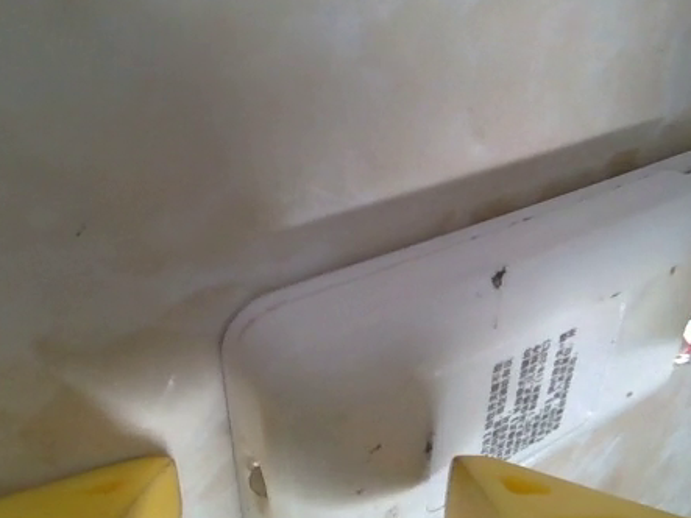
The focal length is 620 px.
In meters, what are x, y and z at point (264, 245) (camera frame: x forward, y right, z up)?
(0.083, -0.011, 0.002)

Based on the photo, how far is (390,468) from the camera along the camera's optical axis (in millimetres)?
91

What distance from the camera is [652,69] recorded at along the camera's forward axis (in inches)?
4.61

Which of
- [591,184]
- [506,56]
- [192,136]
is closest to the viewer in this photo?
[192,136]

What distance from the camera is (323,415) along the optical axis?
0.261ft

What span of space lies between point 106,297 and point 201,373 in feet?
0.064

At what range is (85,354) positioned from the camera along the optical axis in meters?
0.074

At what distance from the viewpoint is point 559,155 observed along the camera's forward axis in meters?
0.112

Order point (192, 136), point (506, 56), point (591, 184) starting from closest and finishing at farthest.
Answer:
point (192, 136) → point (506, 56) → point (591, 184)

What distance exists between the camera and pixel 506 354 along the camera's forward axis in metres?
0.095

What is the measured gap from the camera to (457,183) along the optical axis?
0.327ft

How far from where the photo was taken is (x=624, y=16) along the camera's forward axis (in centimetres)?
10.6

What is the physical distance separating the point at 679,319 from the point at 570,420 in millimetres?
31

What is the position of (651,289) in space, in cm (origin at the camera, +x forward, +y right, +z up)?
(11.3, 5.5, -0.5)

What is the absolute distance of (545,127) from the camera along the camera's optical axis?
4.18 inches

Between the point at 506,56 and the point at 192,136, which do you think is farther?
the point at 506,56

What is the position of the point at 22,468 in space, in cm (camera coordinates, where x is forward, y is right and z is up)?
(7.6, -4.1, -2.7)

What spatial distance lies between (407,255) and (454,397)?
22 millimetres

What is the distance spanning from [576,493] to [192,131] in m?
0.065

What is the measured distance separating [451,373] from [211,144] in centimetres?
4.7

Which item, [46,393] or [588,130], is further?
[588,130]
